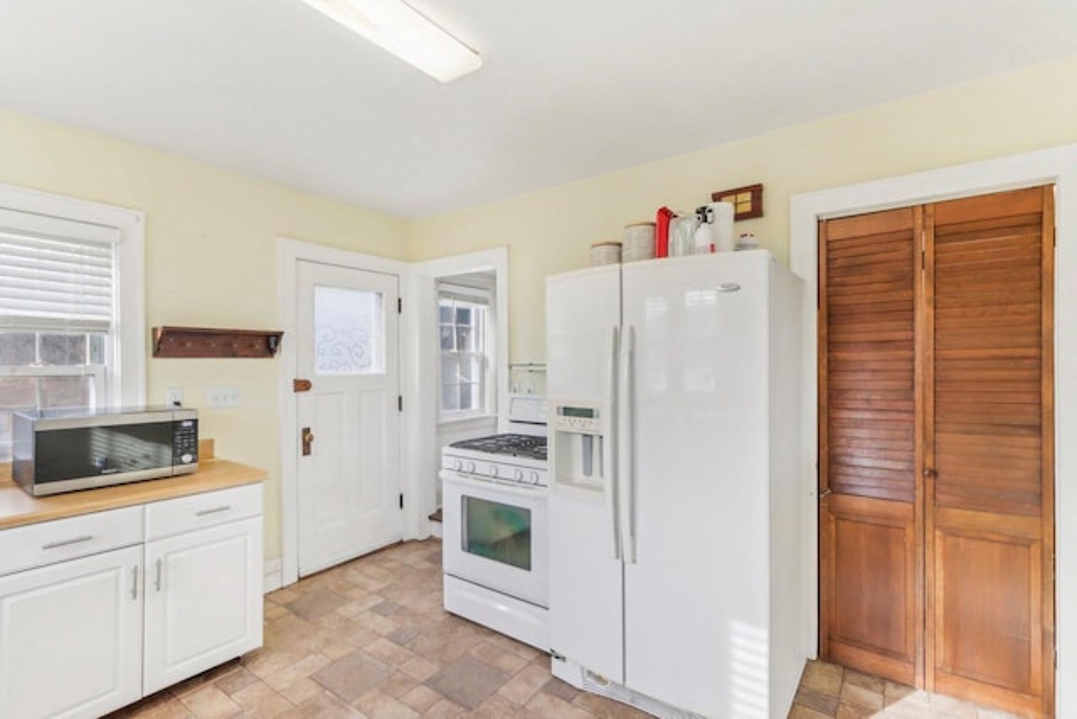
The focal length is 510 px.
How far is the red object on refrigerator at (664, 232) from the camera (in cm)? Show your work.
Edge pixels: (667, 206), (658, 258)
Physical span: about 22.7 cm
Apparent span = sqrt((667 - 658)^2 + (258 - 206)^2) = 53 px
Depth = focal length * physical span / apparent span = 510 * 22.7 / 53 = 218.4 cm
